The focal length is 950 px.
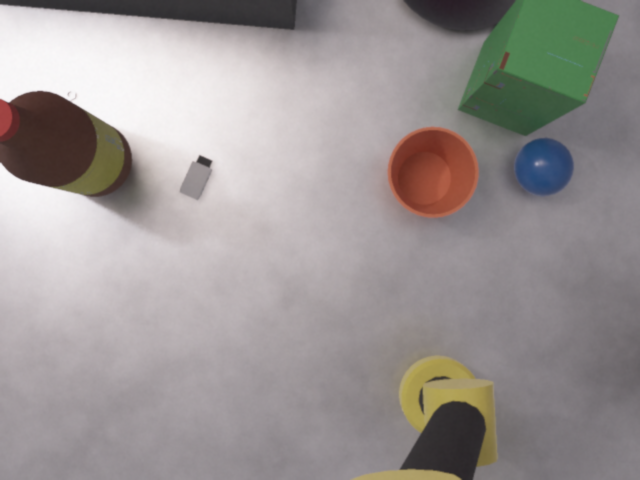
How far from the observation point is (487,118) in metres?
0.937

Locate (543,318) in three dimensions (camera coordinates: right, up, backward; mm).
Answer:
(223, -78, -951)

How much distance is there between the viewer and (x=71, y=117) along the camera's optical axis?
75.3cm

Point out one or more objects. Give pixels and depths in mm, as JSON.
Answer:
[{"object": "box", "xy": [538, 63], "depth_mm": 736}, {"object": "cup", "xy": [433, 172], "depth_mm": 948}]

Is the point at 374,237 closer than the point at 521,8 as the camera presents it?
No

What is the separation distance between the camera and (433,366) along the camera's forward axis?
91.5 cm

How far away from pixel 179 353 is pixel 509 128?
0.397 metres

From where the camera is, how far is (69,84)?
3.128 ft

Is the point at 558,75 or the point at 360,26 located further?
the point at 360,26

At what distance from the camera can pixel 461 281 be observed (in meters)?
0.951

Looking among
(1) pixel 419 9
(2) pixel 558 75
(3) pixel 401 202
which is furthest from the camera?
(1) pixel 419 9

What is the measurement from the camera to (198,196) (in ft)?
3.097

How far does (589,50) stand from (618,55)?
238 millimetres

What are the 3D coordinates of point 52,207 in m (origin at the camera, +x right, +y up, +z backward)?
(-0.268, 0.032, -0.952)

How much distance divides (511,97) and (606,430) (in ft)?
1.187

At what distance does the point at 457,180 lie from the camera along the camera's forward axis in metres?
0.926

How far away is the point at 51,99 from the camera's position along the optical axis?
75.1 centimetres

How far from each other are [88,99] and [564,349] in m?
0.538
